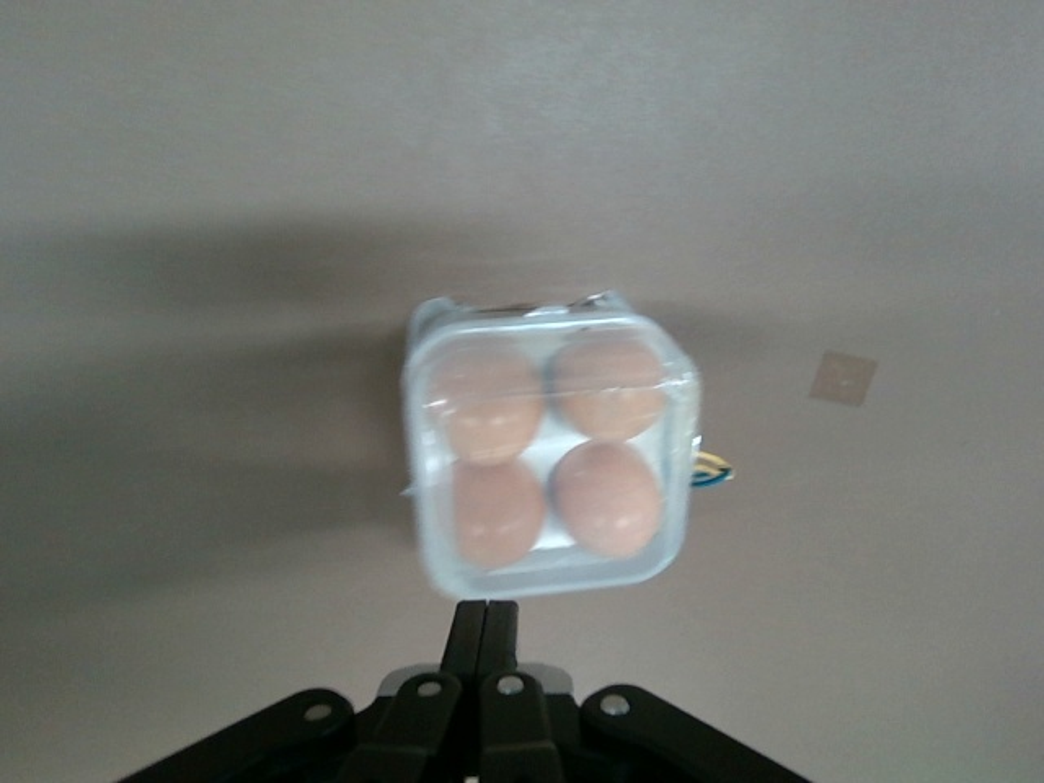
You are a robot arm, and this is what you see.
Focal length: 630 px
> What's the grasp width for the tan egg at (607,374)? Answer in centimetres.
It measures about 3.7 centimetres.
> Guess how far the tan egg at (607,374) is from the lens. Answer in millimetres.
Depth: 218 millimetres.
